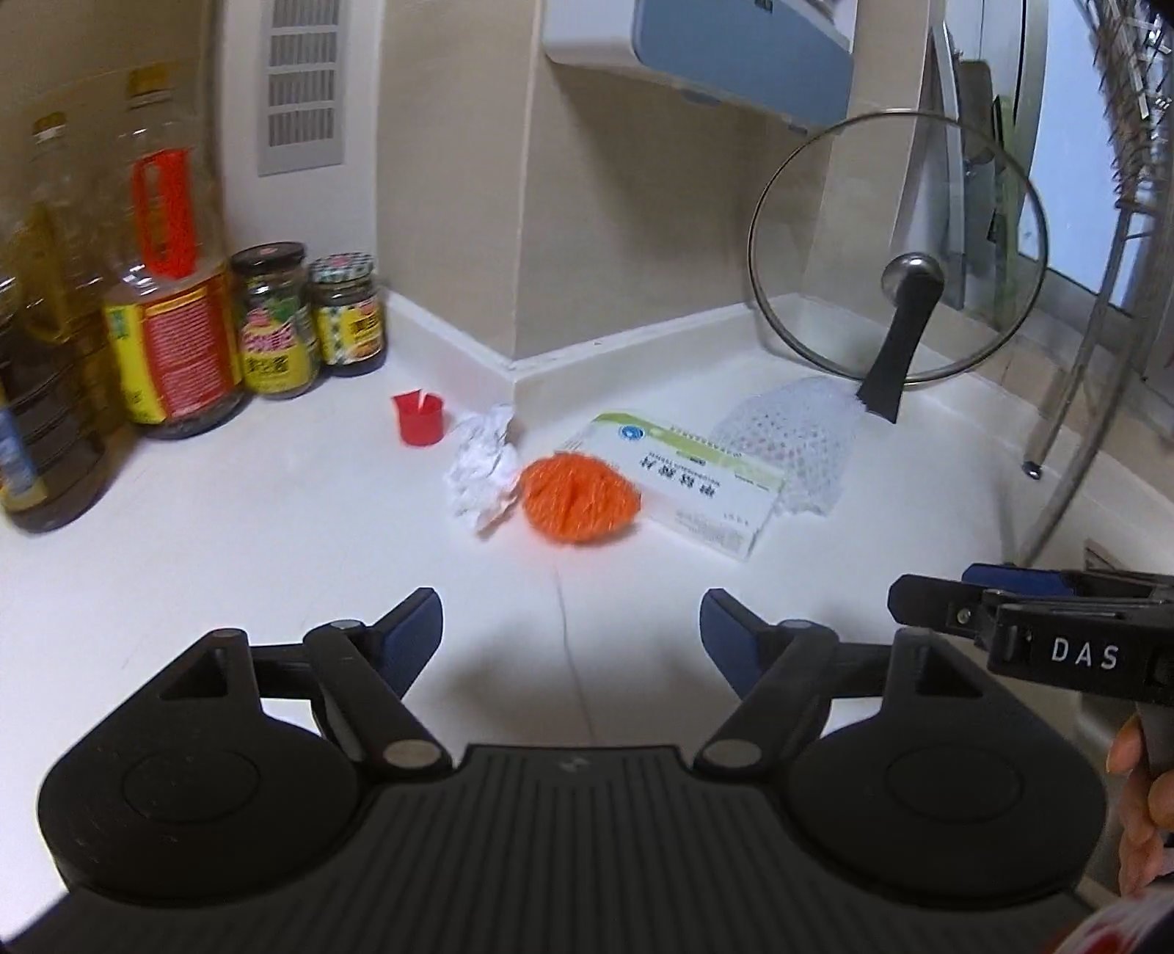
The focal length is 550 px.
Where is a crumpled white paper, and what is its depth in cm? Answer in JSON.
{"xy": [485, 470], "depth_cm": 31.7}
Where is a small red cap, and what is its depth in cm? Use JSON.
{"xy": [417, 418], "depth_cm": 36.9}
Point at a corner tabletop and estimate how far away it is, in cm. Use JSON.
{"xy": [221, 543], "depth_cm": 28.0}
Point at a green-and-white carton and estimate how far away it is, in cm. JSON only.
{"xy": [687, 481], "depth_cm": 33.2}
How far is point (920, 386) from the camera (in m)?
0.553
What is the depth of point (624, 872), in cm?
4.2
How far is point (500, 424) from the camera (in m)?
0.342
